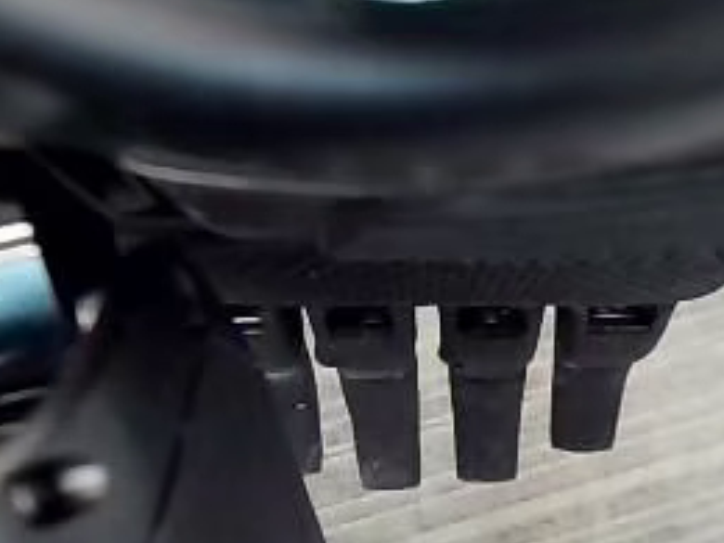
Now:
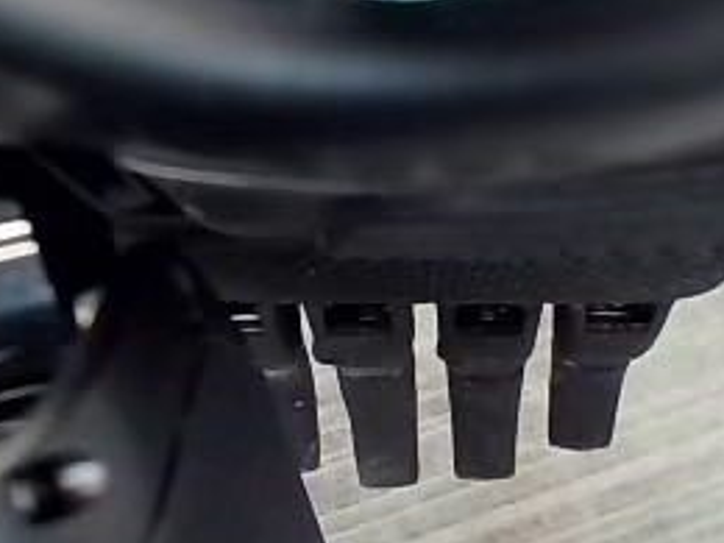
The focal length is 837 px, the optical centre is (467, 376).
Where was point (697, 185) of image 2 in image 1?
on the gripper
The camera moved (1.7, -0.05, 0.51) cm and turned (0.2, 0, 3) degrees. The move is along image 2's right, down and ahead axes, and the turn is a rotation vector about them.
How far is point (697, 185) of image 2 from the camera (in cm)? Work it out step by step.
In image 1: it moves with the camera, so can't triangulate
Depth: about 6.9 cm
